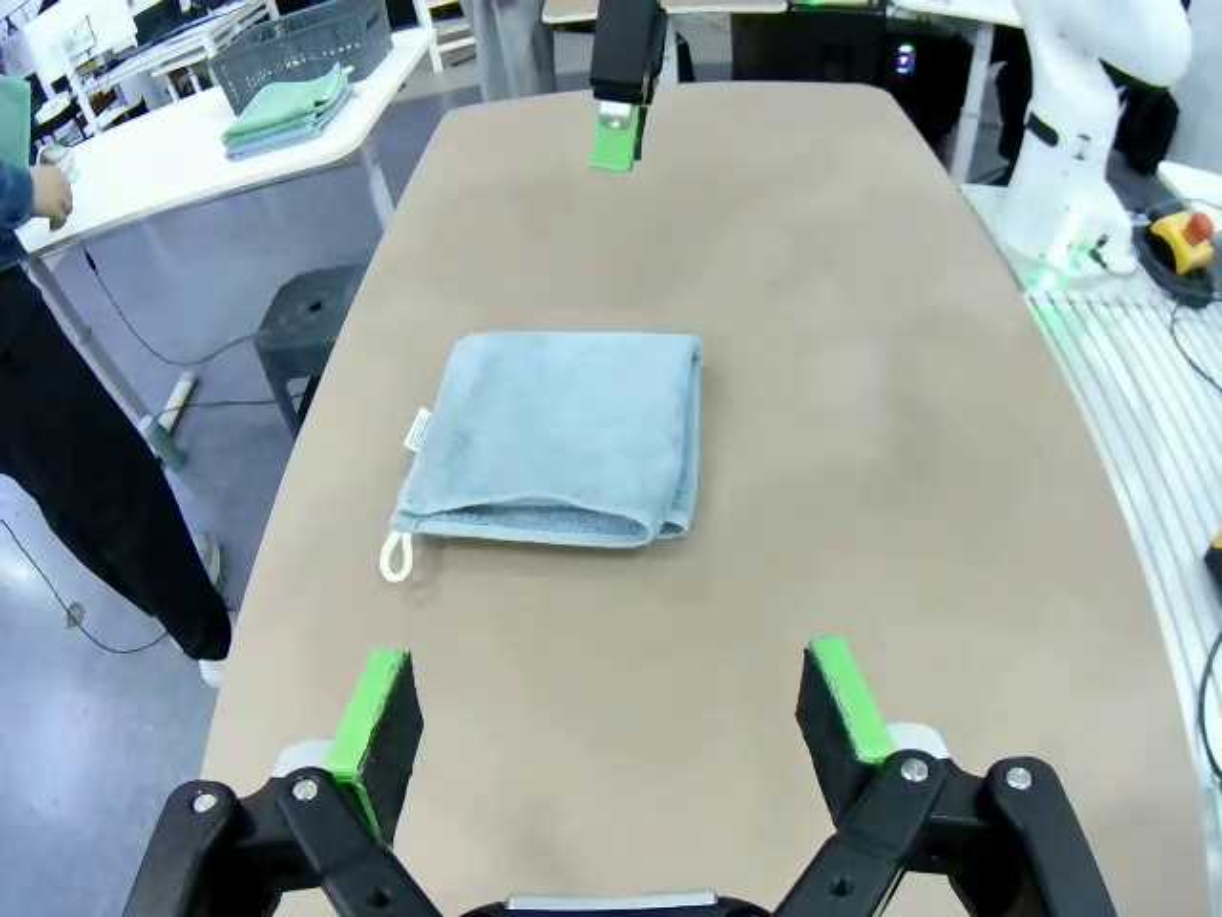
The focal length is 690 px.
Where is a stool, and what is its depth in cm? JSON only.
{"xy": [308, 314], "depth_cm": 136.8}
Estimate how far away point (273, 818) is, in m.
0.09
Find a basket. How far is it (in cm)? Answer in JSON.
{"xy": [298, 46], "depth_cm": 95.8}
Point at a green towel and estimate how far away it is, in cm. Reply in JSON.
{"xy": [281, 104], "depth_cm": 87.4}
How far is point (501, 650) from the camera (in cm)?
38.1
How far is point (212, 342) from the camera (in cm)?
205.9
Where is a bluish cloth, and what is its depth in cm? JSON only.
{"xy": [562, 440], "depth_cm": 46.7}
